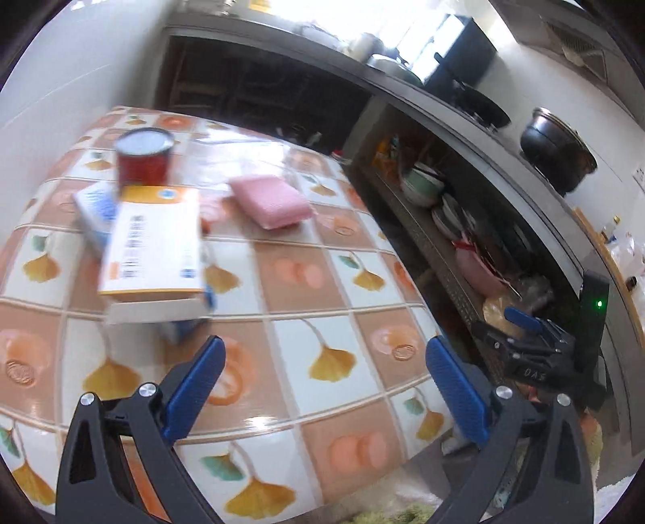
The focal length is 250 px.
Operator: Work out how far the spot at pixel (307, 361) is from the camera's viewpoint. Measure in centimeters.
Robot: 21.0 cm.
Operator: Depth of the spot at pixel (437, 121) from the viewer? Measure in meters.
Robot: 0.625 m.
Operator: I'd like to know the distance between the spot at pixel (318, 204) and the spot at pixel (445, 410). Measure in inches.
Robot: 13.7 in.
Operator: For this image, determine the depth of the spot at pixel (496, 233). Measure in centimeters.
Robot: 82.0 cm.
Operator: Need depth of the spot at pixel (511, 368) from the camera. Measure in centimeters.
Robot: 14.0 cm.
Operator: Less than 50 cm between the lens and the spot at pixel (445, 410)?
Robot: Yes.
